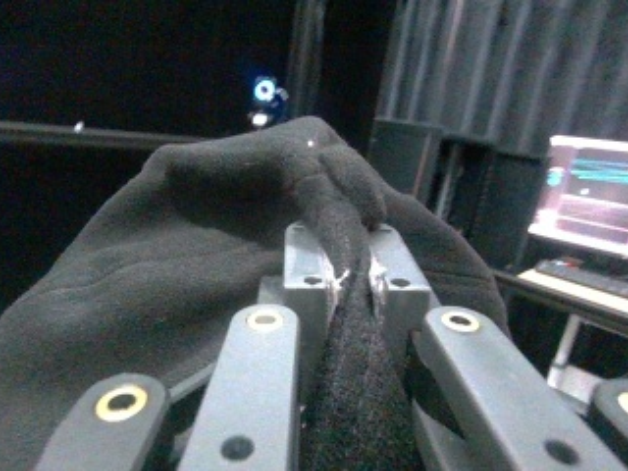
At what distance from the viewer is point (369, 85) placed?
62.68 inches

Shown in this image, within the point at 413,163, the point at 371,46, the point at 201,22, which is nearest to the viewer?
the point at 201,22

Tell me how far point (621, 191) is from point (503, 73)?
0.738m

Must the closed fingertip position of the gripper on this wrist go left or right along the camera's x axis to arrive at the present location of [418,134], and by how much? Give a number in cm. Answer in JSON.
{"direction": "right", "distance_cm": 42.3}

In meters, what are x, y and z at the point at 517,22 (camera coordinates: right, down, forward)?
(0.903, -0.951, 1.930)

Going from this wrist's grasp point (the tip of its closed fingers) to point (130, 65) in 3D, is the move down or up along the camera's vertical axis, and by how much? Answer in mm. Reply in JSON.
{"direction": "up", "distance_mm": 522}

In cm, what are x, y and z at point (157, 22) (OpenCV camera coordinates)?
(-47.9, -65.3, 127.9)

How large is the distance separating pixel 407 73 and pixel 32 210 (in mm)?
1893

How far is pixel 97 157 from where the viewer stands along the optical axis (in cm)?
123.5

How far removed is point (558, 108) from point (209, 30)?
1.459m

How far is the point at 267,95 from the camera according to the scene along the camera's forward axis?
4.717ft

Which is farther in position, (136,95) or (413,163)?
(413,163)

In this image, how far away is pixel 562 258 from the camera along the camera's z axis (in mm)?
1708

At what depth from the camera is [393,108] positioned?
7.754ft

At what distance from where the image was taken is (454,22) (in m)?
2.112

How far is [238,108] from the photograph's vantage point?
1.488 meters

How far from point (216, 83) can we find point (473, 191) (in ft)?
4.154

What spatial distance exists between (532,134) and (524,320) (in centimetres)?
81.2

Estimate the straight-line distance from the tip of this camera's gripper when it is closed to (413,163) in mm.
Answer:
1750

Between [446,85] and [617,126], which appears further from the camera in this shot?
[446,85]

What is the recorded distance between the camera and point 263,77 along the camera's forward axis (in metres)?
1.459

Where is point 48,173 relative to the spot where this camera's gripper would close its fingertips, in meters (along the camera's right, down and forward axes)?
(-0.757, -0.182, 1.056)

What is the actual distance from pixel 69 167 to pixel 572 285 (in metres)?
1.578

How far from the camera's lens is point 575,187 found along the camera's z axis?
65.14 inches

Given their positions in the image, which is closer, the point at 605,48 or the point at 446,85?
the point at 605,48

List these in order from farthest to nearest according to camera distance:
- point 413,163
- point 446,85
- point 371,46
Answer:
point 446,85 → point 413,163 → point 371,46

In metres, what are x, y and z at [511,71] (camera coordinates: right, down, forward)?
(0.885, -0.738, 1.949)
